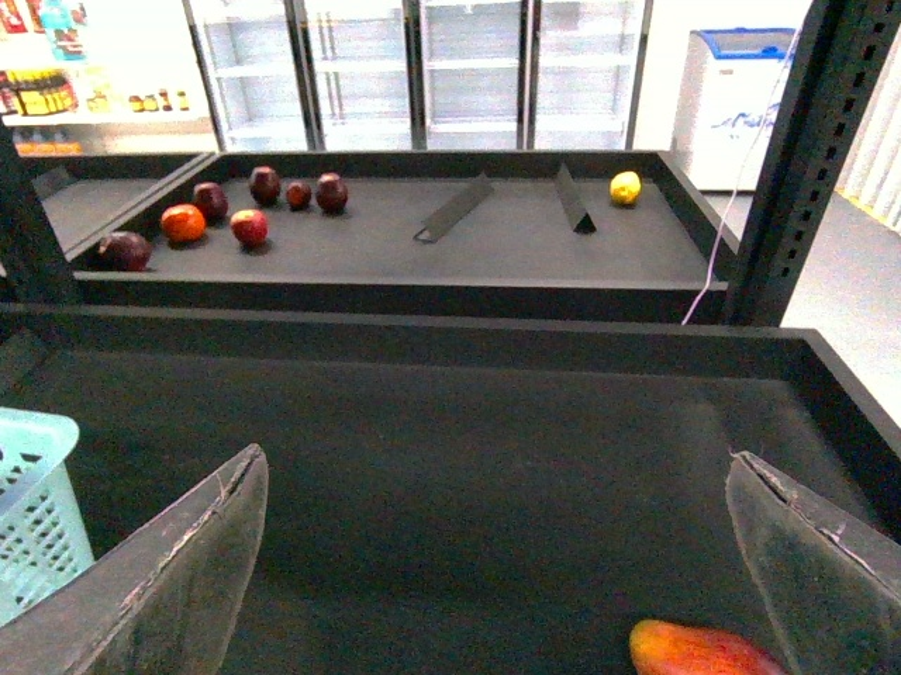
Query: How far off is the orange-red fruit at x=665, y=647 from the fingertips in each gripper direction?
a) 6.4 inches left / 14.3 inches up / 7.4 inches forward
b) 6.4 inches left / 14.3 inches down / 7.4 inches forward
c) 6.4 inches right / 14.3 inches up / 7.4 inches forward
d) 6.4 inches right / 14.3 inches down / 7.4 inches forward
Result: d
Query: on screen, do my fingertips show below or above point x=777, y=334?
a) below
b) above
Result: a
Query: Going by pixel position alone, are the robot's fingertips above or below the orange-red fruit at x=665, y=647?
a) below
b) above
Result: b
